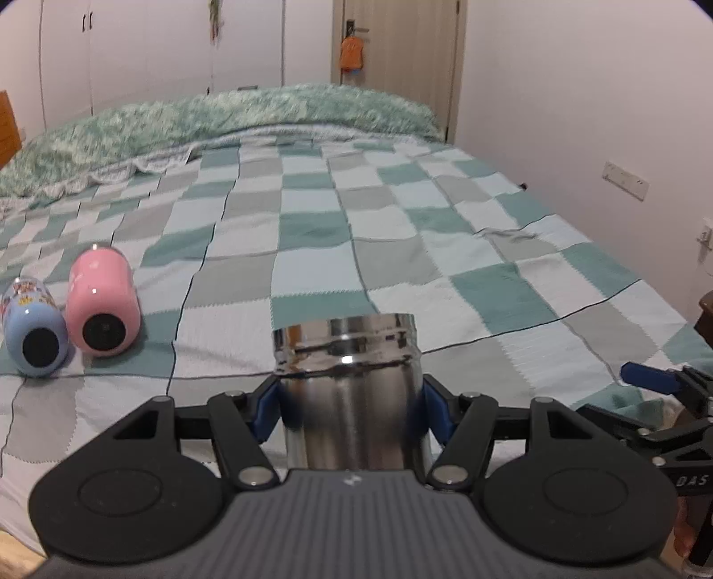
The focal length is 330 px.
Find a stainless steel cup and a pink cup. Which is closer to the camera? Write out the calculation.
Stainless steel cup: at (348, 383), depth ≈ 10.8 cm
Pink cup: at (103, 312), depth ≈ 23.7 cm
Comparison: 10.8 < 23.7
Closer: stainless steel cup
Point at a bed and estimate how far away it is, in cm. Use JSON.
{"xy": [401, 250], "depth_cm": 42.5}
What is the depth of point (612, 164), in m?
1.073
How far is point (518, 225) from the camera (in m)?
0.498
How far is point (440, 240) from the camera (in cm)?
44.1
